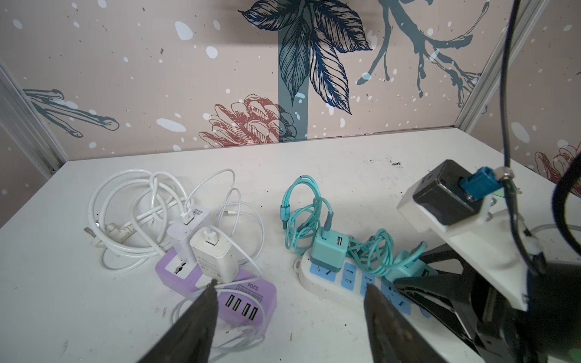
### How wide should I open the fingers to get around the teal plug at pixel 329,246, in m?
0.040

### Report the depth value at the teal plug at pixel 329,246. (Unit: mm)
243

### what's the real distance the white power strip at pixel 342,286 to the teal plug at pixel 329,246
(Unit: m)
0.055

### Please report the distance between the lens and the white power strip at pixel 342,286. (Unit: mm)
255

